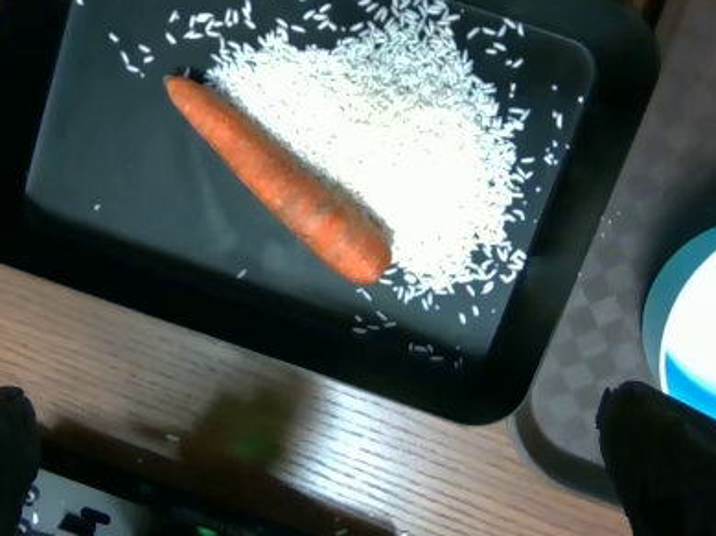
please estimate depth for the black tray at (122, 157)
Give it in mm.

297mm

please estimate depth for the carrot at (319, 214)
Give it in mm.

266mm

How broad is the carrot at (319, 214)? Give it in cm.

2.5cm

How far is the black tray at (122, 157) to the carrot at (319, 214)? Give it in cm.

10.6cm

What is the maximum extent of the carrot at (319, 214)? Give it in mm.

132mm

